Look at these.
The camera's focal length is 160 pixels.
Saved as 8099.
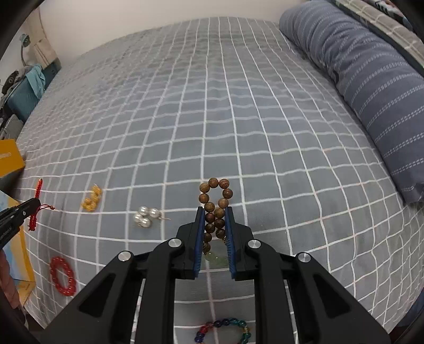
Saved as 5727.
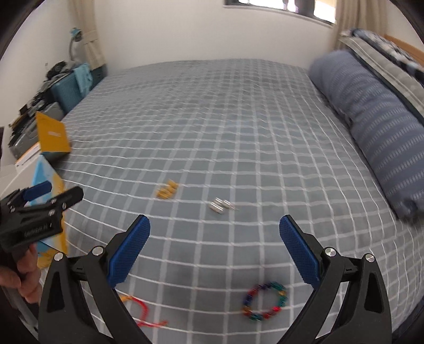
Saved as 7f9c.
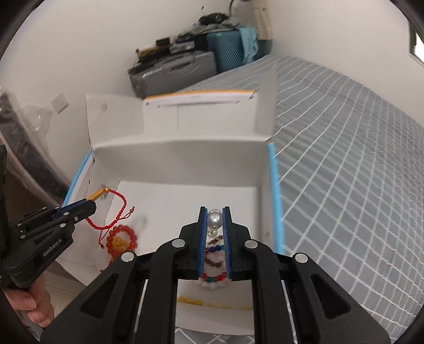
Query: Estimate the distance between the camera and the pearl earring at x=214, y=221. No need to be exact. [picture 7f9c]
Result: 12 cm
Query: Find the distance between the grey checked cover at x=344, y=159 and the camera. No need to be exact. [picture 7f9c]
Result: 34 cm
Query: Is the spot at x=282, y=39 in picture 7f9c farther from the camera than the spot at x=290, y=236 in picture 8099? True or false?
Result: True
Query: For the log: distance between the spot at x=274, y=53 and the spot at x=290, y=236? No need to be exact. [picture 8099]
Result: 59 cm
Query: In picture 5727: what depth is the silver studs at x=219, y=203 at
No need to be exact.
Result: 28 cm
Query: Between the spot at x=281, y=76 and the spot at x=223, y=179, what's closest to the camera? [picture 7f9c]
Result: The spot at x=223, y=179
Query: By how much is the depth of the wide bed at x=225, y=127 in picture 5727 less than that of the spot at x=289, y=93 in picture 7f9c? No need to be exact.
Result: 13 cm
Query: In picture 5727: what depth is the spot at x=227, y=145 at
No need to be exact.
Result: 39 cm
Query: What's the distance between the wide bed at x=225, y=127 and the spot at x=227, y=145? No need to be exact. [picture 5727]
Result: 9 cm
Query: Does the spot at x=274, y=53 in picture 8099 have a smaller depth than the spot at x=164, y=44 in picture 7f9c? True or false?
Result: True
